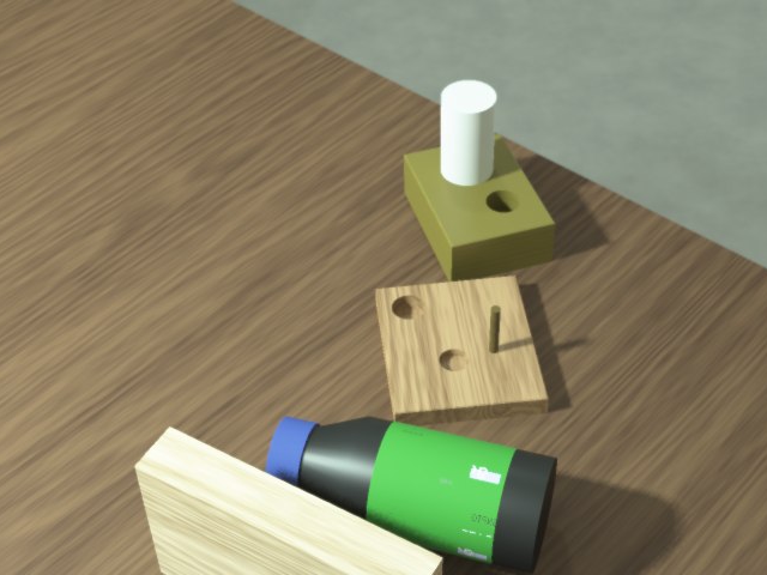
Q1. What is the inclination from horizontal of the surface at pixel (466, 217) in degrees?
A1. ~0 degrees

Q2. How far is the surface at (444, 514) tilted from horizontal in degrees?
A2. ~58 degrees

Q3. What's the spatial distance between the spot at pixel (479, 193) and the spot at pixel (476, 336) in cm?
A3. ~8.0 centimeters

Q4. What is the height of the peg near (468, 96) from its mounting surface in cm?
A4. ~4.3 centimeters

